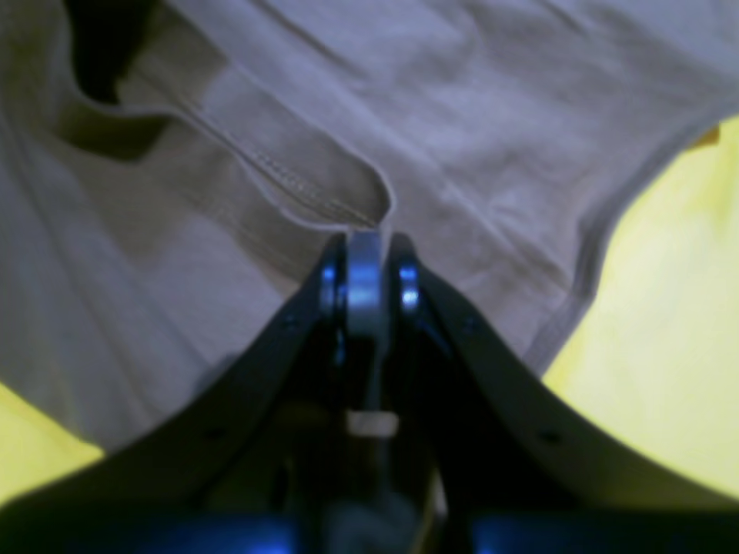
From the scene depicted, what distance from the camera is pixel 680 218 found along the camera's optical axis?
194mm

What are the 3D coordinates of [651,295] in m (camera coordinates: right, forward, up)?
(0.129, 0.190, -0.009)

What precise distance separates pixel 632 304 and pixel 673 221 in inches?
1.77

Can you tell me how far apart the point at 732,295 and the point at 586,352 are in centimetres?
9.4

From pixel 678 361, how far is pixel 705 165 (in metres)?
0.10

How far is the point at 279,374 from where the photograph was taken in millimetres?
68

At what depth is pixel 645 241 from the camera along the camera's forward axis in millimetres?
188

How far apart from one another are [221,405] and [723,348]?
9.59 inches

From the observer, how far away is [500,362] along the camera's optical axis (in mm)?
70

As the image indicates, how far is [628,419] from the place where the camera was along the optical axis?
0.19m

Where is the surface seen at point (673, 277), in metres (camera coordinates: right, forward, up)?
(0.142, 0.194, 0.000)

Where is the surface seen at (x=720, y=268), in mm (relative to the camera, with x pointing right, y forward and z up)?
(172, 203, 4)

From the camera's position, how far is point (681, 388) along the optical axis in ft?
0.64

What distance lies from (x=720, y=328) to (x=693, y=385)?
33mm

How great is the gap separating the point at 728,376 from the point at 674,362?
0.126 ft

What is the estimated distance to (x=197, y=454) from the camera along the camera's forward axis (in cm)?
5.2

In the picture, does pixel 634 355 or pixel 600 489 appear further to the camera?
pixel 634 355

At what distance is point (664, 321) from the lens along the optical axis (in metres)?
0.19

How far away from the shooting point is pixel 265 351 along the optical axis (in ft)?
0.24
